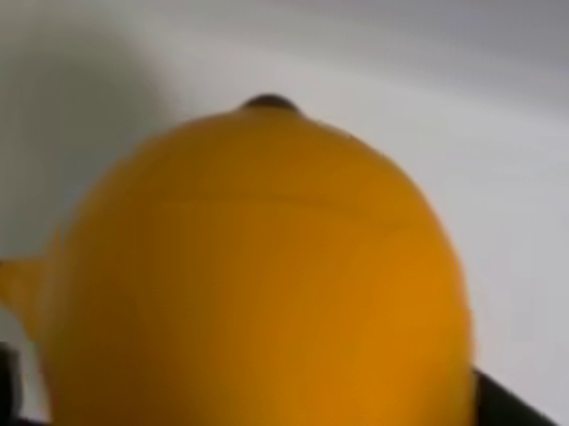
| 3D dist the orange plush toy seen at (248,328) to the spot at pixel (463,135) | 17 cm |
| the spot at pixel (487,157) minus the orange plush toy seen at (248,328) depth | 15 cm |
| depth of the spot at pixel (523,350) | 20 cm |
| the spot at pixel (463,135) distance to camera | 22 cm |
| camera depth of the spot at pixel (294,344) | 7 cm |
| measured depth of the spot at pixel (453,189) | 22 cm |
| d(the spot at pixel (77,13), the spot at pixel (461,19)) | 13 cm |
